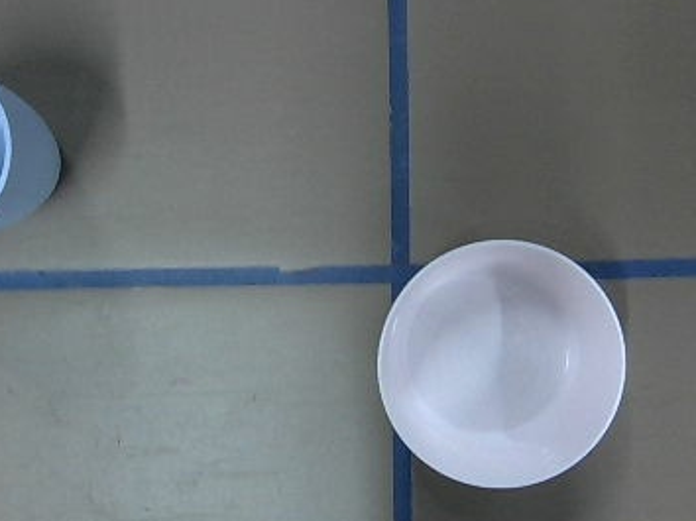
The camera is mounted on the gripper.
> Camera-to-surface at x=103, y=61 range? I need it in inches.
18.8 inches
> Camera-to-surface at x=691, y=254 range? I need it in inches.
19.0 inches
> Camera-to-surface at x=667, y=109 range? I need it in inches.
18.9 inches
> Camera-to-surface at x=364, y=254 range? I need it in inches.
19.0 inches
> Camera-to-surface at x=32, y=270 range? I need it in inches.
19.0 inches
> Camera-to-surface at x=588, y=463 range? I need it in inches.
19.2 inches
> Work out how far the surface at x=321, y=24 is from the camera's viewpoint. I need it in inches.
18.8 inches
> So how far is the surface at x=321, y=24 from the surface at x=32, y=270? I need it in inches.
7.9 inches
